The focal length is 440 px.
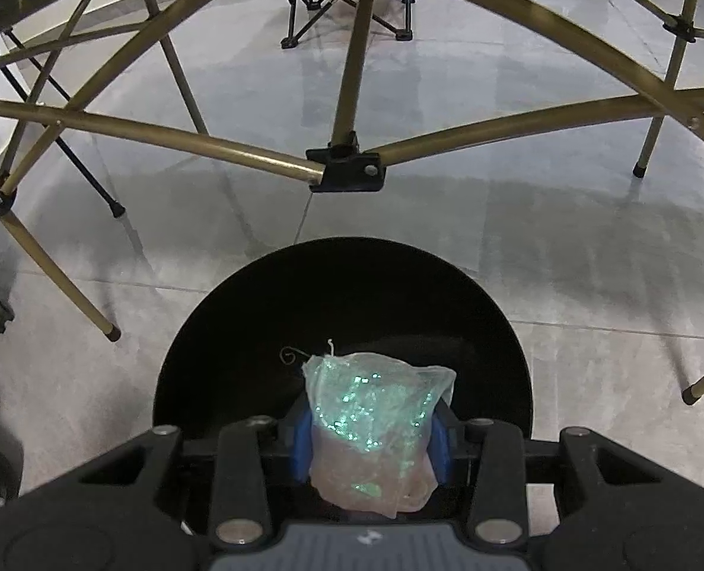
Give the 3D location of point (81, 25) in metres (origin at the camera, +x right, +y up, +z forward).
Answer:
(-1.464, 1.399, 1.726)

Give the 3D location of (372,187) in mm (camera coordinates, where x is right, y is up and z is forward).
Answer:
(12, 62, 273)

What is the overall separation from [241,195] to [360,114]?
290 mm

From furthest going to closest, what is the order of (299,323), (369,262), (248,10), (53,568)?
(248,10), (299,323), (369,262), (53,568)

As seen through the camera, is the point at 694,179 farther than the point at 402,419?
Yes

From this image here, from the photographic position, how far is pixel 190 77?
1055 millimetres

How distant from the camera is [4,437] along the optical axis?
0.526 metres

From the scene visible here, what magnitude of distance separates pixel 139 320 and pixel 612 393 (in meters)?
0.664

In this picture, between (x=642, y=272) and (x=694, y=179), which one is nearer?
(x=642, y=272)

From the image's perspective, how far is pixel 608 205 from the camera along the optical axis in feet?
2.032

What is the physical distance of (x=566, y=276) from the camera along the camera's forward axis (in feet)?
1.834

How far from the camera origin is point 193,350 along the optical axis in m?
0.271

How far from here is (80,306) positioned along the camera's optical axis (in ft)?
1.718

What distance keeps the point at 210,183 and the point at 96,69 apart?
3.520 feet

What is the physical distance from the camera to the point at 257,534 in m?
0.055

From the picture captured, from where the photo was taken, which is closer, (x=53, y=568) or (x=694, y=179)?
(x=53, y=568)

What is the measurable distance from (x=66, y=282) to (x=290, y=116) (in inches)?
21.78

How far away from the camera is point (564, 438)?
0.269ft

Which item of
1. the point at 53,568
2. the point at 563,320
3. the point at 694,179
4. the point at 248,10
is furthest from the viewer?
the point at 248,10

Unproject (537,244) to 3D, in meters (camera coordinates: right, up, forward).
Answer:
(0.265, 0.060, 0.594)

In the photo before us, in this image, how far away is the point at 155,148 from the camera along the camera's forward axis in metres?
0.875

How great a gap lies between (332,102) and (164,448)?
0.882 meters

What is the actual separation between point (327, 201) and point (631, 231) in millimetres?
487
